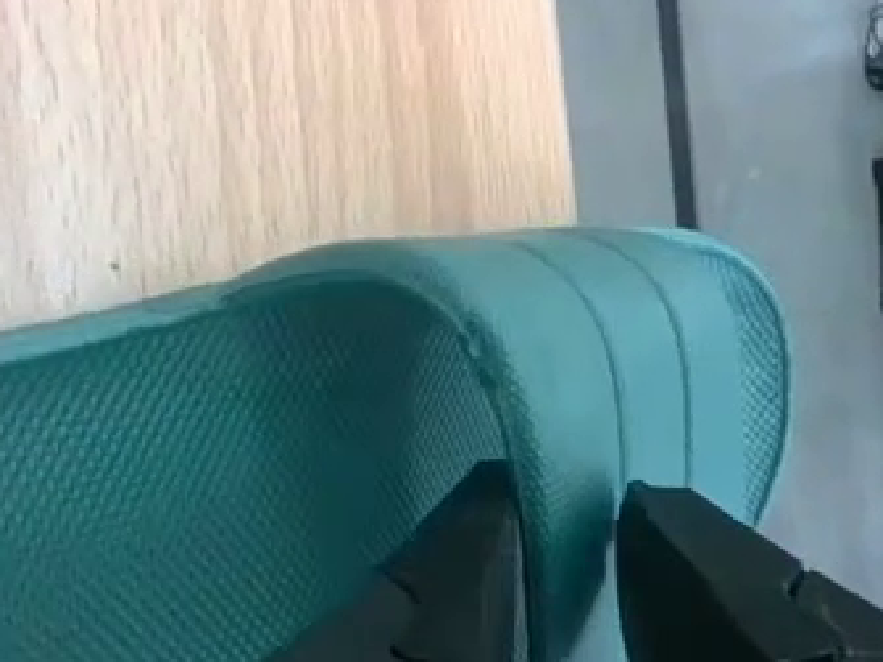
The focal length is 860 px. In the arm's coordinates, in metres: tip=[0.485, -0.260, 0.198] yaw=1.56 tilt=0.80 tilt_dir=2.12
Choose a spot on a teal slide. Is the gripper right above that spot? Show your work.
Teal slide: at (164, 523)
Spot straight below the gripper: (432, 470)
Offset right in the image ≈ -0.037 m
Offset up in the image ≈ -0.005 m
Image right, in the arm's axes = (cos(yaw), sin(yaw)) = (cos(1.56), sin(1.56)) = (0.011, 1.000)
Image up, in the arm's axes = (-sin(yaw), cos(yaw)) = (-1.000, 0.011)
Move = offset right · image right + offset up · image up = -0.037 · (0.011, 1.000) + (-0.005) · (-1.000, 0.011) = (0.005, -0.037) m
Goal = tip + move = (0.485, -0.260) + (0.005, -0.037) = (0.490, -0.297) m
Length of the move = √(0.005² + (-0.037)²) = 0.037 m
Lined up (within 0.02 m)? 0.037 ≥ 0.02, so no
